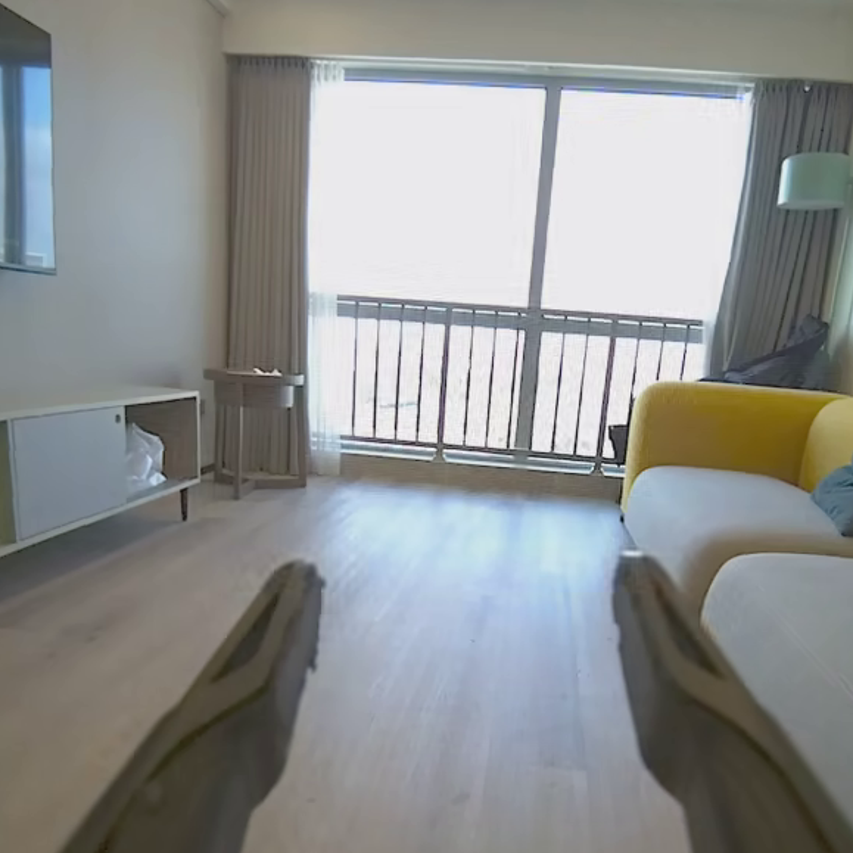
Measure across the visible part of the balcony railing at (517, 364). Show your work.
Actual size ≈ 72.4 cm
Endpoints: (511, 455), (522, 308)
Size in pixels = √((522 − 511)² + (455 − 308)²) = 147 px
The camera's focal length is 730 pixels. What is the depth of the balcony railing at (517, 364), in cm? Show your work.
Depth = focal length × actual size / size in pixels = 730 × 72.4 / 147 = 359.5 cm
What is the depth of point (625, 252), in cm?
346.6
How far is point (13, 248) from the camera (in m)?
2.043
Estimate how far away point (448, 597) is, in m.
2.125
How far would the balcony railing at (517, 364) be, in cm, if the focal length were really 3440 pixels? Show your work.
Depth = focal length × actual size / size in pixels = 3440 × 72.4 / 147 = 1694.3 cm
